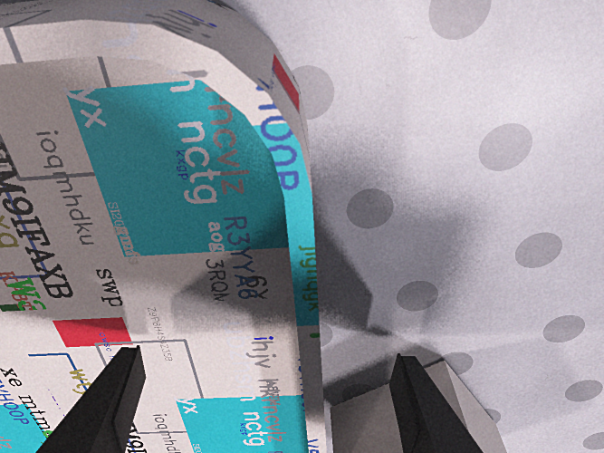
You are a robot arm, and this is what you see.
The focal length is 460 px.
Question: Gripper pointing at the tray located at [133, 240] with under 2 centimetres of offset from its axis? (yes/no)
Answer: no

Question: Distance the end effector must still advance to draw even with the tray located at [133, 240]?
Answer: 1.2 centimetres

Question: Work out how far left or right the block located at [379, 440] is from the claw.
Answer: 2.9 centimetres to the right

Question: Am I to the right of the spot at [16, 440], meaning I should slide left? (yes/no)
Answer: yes

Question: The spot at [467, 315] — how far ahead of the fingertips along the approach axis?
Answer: 1.4 centimetres

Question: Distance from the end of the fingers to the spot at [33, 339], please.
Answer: 6.5 centimetres

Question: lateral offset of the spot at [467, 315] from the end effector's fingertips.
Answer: 5.1 centimetres to the right

